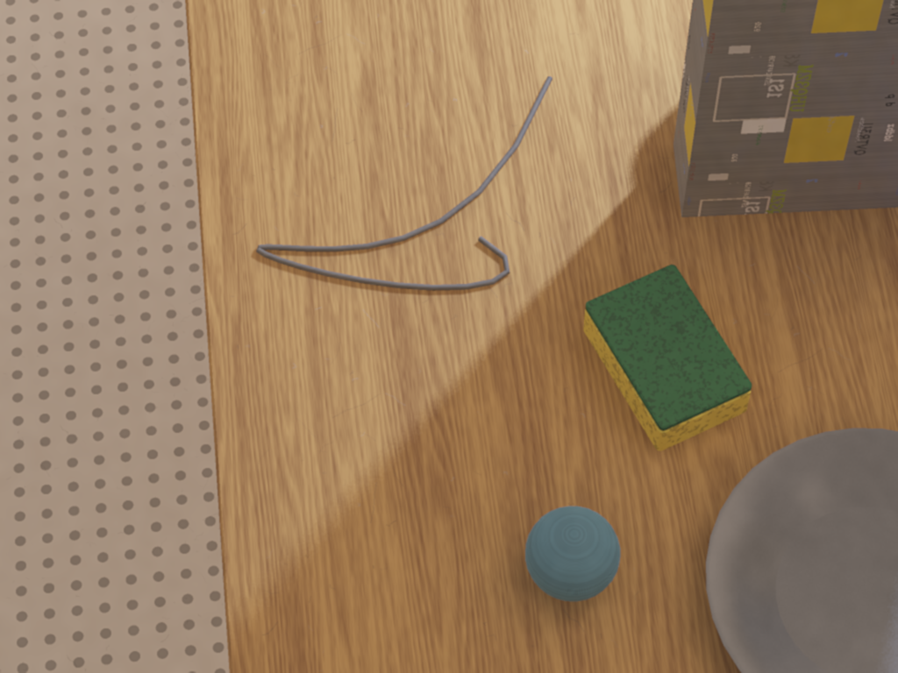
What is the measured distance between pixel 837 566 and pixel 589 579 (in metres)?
0.159

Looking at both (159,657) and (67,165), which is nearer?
(159,657)

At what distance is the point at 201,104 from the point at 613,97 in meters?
0.281

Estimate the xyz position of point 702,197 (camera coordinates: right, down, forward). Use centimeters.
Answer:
(16.5, -9.1, 148.1)

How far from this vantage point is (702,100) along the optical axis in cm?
138.5

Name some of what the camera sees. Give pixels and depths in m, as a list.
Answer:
- ball (573,553): 1.325 m

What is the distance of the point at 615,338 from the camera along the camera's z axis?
141.8 cm

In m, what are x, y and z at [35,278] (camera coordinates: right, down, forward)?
(-0.470, -0.066, 2.583)

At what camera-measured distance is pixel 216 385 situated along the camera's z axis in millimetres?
1444

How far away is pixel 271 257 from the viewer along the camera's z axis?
148.6 cm

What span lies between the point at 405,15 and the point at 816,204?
12.51 inches

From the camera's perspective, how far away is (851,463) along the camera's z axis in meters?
1.395

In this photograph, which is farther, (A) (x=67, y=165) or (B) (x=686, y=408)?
(A) (x=67, y=165)

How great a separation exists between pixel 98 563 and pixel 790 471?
118.4cm

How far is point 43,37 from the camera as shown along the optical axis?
2749mm

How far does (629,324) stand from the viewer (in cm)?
142.3

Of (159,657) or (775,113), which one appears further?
(159,657)

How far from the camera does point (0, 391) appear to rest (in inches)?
98.90
